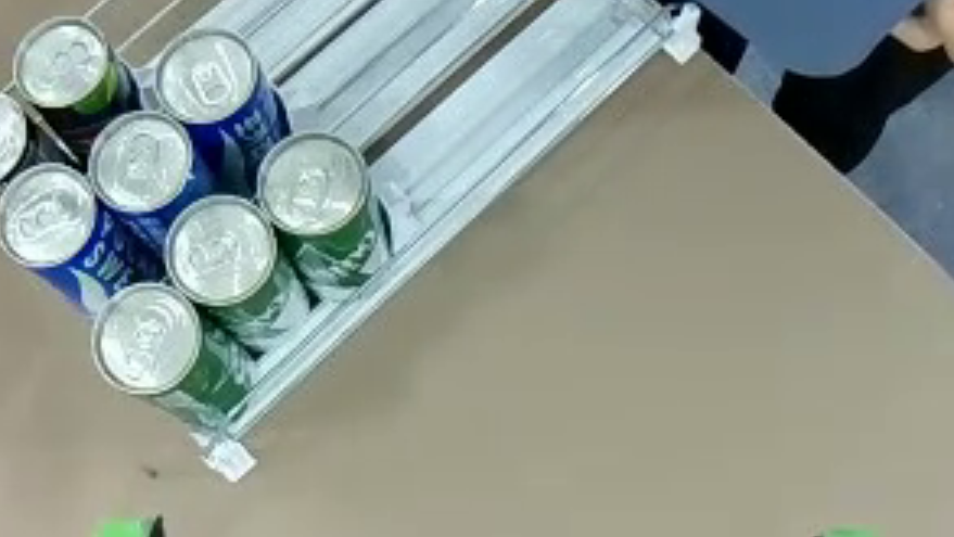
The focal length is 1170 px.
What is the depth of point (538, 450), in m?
0.636
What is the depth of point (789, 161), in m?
0.682
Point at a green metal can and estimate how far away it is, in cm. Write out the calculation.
Position in the image: (226, 261)
Edges: (205, 312), (271, 235)
Apparent size = √((271 − 205)² + (312 − 235)²) = 101 px
Real size ≈ 4.6 cm
Depth = focal length × real size / apparent size = 1170 × 4.6 / 101 = 53.3 cm
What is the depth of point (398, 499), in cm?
63.1
